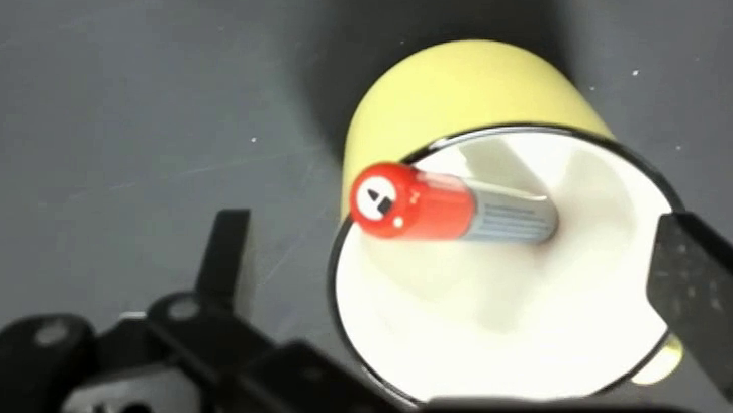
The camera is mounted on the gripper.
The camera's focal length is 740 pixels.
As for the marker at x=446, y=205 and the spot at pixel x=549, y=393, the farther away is the spot at pixel x=549, y=393.
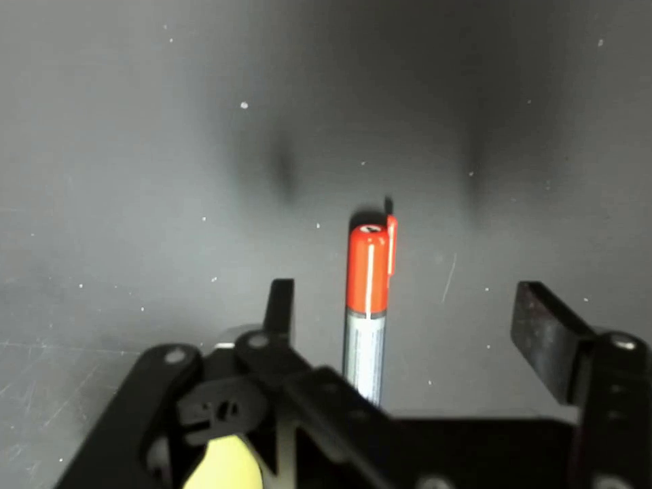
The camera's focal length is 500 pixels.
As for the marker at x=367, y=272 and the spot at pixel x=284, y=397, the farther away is the marker at x=367, y=272.
